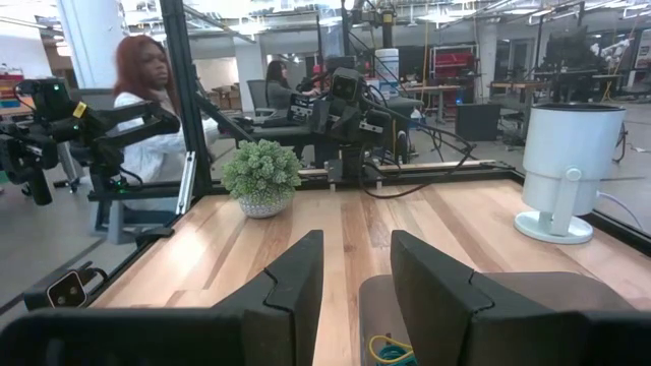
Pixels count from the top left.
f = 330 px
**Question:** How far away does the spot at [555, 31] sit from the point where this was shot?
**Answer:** 11.4 ft

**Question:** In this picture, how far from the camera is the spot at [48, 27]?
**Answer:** 12.8 ft

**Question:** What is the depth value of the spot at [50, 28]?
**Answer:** 12.8 ft

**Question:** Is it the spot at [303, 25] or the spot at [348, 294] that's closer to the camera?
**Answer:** the spot at [348, 294]

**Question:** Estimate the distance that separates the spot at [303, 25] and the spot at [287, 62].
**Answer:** 1.5 ft

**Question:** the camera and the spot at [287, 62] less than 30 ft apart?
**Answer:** yes

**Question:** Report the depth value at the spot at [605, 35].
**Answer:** 11.1 ft

